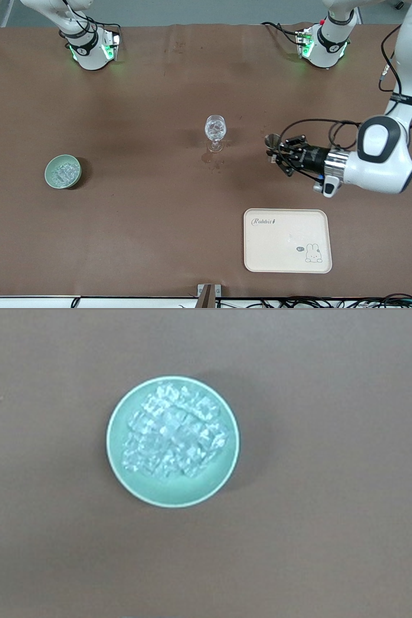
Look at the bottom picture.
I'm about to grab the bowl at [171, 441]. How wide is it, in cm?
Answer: 13.6 cm
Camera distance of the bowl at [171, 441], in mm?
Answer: 585 mm
